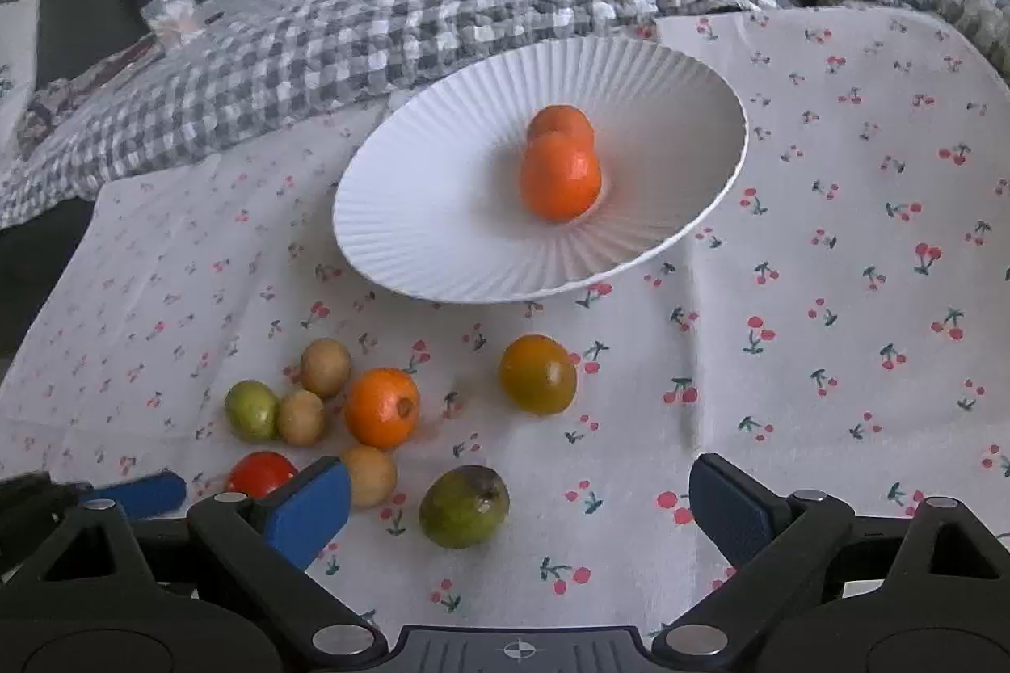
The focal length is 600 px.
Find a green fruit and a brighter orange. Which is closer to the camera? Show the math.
Green fruit: pixel (464, 509), depth ≈ 19.2 cm
Brighter orange: pixel (558, 170), depth ≈ 27.0 cm
Compare the depths: 19.2 < 27.0
Closer: green fruit
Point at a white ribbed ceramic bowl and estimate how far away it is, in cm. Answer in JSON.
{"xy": [432, 217], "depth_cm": 30.8}
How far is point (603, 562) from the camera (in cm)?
19.0
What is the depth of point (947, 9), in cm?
28.5
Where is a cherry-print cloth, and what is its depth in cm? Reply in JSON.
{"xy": [894, 316], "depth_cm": 20.8}
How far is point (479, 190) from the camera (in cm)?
32.6
